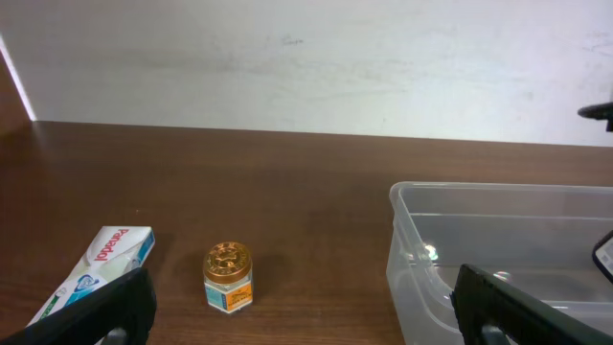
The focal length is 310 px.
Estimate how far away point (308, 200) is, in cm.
42.7
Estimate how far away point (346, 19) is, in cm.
53.2
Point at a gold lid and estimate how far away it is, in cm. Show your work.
Pixel: (226, 267)
Opposite edges: (203, 263), (251, 263)
Apparent size = 251 - 203 = 48 px
True size ≈ 4.0 cm
Depth = focal length · true size / apparent size = 310 · 4.0 / 48 = 25.8 cm
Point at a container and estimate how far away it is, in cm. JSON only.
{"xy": [522, 230], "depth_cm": 30.8}
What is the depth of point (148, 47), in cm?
56.0
